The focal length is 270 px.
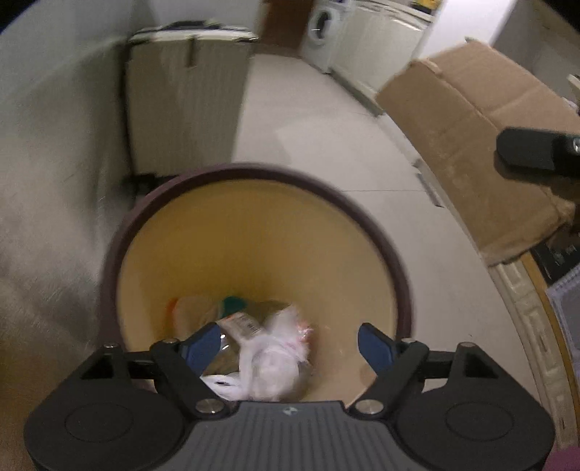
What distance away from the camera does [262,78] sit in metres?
1.602

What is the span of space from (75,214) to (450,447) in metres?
0.360

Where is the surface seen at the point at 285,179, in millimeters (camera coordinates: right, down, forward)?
(-5, -85, 260)

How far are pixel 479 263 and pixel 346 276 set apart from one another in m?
1.232

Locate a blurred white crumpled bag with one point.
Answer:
(276, 362)

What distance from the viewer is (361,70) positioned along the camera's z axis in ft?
5.256

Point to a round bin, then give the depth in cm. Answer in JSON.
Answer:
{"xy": [363, 214], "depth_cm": 25.3}

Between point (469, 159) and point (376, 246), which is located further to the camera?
point (376, 246)

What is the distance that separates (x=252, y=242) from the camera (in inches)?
12.97

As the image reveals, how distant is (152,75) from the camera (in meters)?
0.493

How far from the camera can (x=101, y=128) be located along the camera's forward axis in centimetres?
34.9

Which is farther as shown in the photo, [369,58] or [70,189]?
[369,58]

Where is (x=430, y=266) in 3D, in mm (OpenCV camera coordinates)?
(570, 3, 1003)

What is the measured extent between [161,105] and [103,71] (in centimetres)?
29.9

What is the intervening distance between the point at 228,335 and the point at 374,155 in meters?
1.360

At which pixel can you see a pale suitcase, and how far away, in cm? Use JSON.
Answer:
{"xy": [185, 101], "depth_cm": 60.3}

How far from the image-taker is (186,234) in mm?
266

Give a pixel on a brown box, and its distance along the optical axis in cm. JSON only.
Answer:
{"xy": [464, 145], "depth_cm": 10.5}

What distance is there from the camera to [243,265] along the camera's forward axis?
0.363m

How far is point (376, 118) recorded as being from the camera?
64.66 inches
